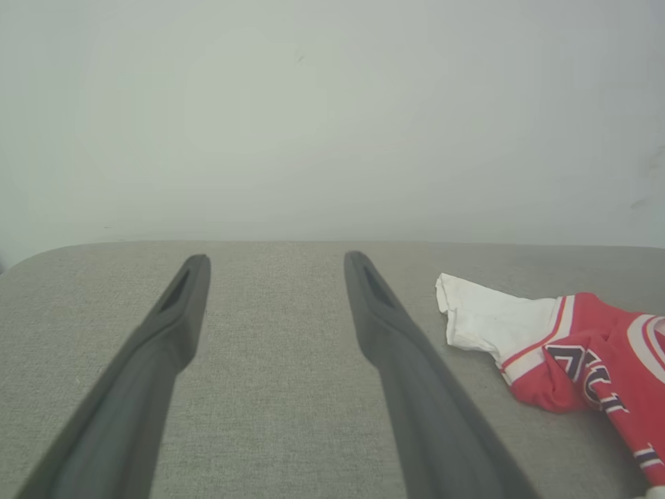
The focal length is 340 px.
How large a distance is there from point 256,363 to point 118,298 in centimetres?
18.3

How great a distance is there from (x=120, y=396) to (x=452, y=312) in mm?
330

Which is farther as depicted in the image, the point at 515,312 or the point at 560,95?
the point at 560,95

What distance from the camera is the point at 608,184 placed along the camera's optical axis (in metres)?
0.746

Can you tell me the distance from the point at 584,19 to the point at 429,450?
2.580ft

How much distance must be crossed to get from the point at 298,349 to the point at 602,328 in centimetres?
27.7

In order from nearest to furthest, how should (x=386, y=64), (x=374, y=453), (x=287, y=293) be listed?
(x=374, y=453) → (x=287, y=293) → (x=386, y=64)

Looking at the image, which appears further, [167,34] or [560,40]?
[560,40]

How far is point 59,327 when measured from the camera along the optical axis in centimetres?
30.0

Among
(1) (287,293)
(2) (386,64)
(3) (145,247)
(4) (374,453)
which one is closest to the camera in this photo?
(4) (374,453)

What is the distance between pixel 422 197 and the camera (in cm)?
69.7

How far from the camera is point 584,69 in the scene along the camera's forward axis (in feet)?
2.049

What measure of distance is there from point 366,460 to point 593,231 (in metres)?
0.810

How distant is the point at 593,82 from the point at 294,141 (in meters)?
0.551

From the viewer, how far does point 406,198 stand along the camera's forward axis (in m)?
0.694

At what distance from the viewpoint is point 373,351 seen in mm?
83

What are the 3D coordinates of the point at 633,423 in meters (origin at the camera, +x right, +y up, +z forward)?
(0.193, -0.112, 0.233)

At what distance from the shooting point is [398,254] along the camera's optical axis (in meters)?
0.484

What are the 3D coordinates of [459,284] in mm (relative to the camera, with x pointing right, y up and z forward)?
(146, -40, 415)

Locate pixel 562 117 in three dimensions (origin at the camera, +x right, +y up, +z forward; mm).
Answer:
(424, 245, 661)

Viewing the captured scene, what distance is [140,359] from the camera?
2.56 inches

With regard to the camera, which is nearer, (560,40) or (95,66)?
(95,66)

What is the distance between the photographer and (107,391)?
0.059 meters
